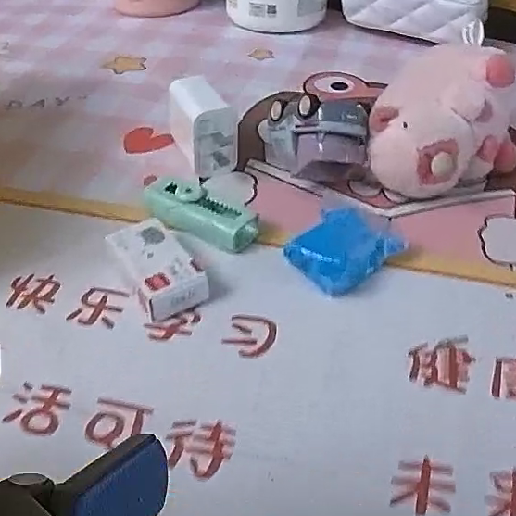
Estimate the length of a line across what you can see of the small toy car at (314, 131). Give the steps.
Actual size ≈ 4.7 cm
Opposite edges: (308, 179), (319, 99)
Size in the image = √((319 - 308)² + (179 - 99)²) = 81 px
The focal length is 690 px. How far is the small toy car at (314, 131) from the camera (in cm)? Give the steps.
Distance from the camera = focal length · actual size / size in the image = 690 · 4.7 / 81 = 40.0 cm
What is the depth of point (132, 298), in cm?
32.7
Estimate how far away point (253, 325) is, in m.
0.322
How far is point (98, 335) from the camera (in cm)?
30.7
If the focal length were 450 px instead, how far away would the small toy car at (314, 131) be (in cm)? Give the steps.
Distance from the camera = focal length · actual size / size in the image = 450 · 4.7 / 81 = 26.1 cm
